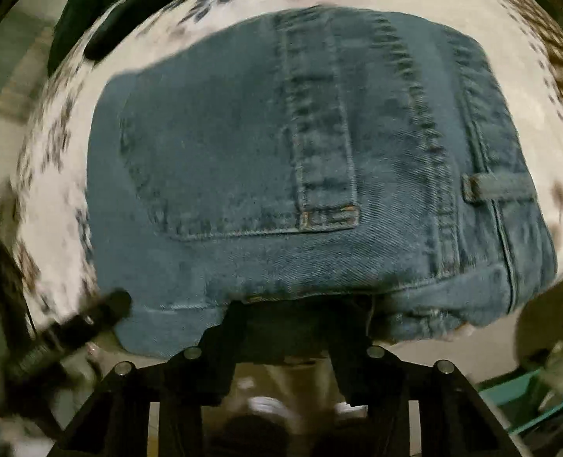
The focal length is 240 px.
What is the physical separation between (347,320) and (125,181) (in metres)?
0.15

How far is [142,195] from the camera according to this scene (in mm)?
123

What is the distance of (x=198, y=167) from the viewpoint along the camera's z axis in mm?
118

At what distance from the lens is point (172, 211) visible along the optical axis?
11.6cm

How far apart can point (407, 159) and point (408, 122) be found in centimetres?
2.0

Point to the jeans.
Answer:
[285, 168]

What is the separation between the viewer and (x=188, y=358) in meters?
0.07

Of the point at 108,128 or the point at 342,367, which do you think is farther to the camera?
the point at 108,128

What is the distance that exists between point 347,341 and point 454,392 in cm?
4.4

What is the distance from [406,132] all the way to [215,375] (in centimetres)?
12.6

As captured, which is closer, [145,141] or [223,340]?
[223,340]

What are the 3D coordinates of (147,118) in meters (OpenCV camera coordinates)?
(-0.088, -0.074, 0.129)

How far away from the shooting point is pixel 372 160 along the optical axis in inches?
3.93

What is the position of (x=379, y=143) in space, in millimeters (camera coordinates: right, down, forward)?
(45, -40, 99)

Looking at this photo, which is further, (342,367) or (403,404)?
(342,367)

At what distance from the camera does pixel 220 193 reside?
112 mm

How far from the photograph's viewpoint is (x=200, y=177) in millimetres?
116

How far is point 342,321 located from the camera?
0.09 meters
